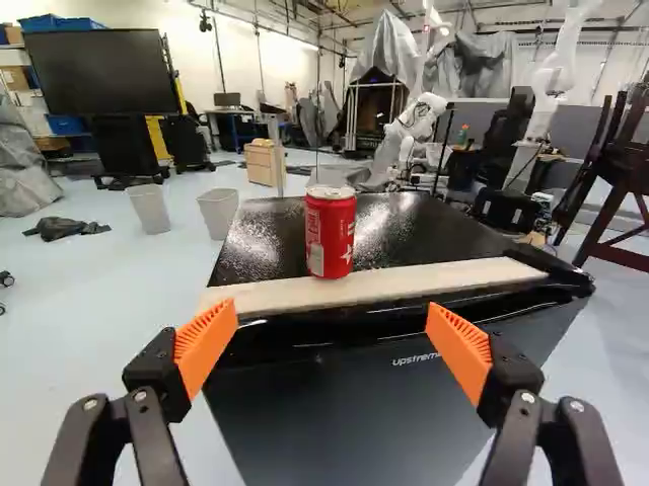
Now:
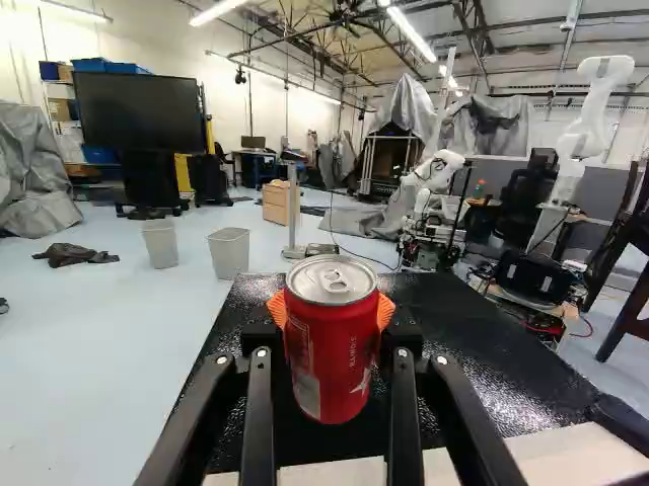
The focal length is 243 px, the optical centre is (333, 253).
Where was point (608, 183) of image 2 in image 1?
[582, 120]
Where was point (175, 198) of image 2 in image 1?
[154, 166]
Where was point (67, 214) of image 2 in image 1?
[47, 189]
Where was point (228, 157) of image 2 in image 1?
[203, 118]
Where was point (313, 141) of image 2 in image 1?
[293, 94]
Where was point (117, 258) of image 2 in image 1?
[108, 228]
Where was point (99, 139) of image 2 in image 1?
[64, 106]
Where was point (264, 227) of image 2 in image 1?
[251, 189]
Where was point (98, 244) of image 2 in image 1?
[86, 216]
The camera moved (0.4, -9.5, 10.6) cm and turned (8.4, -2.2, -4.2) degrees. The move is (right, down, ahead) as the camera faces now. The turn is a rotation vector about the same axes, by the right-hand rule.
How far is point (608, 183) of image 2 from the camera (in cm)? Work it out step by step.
Same point in image 1: (582, 120)
Lens distortion: too large to triangulate
Estimated depth: about 237.5 cm
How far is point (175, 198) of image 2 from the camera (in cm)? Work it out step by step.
Same point in image 1: (154, 166)
Lens distortion: small
With the camera's turn undone = (154, 166) rotated by (-8.4, 2.2, 4.2) degrees = (180, 195)
Parallax in x = 180 - 175 = 5 px, too small to triangulate
Estimated depth: about 368.8 cm
